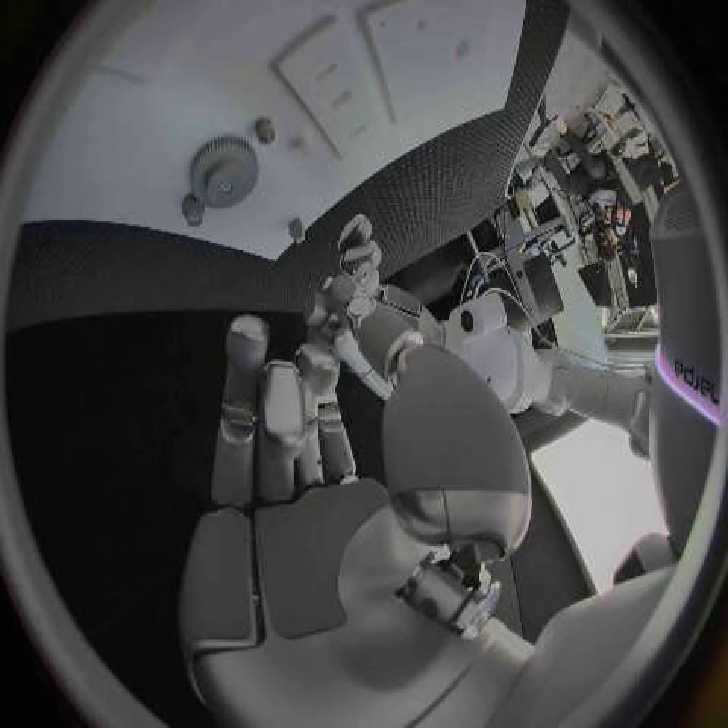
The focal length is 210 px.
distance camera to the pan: not visible
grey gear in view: true
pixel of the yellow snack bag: not found
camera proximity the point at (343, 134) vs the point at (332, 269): the point at (343, 134)
